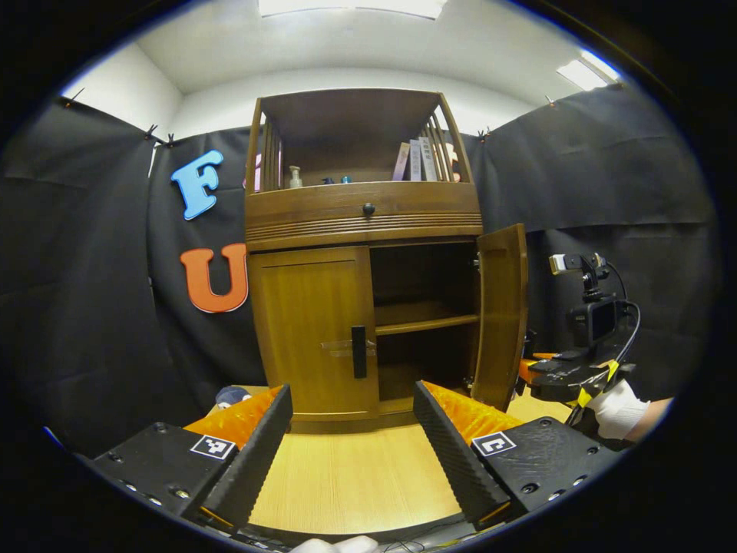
<question>Estimate the camera's range to the surface at (x=213, y=199). Tell me briefly.</question>
<answer>Estimated at 81.7 cm.</answer>
<question>Which one is deeper in the image, the surface at (x=498, y=302) or the surface at (x=385, y=110)? Tell me briefly.</question>
<answer>Looks like the surface at (x=385, y=110).</answer>
<question>Which is nearest the camera out of the surface at (x=165, y=354) and the surface at (x=351, y=310)? Tell me briefly.</question>
<answer>The surface at (x=351, y=310).</answer>
<question>Between the surface at (x=197, y=227) and the surface at (x=328, y=210), which is at greater depth? Tell me briefly.</question>
<answer>The surface at (x=197, y=227) lies farther out.</answer>
<question>Let me check the distance from the surface at (x=165, y=354) to the surface at (x=328, y=210). Tell me briefly.</question>
<answer>Somewhere around 91.4 cm.</answer>
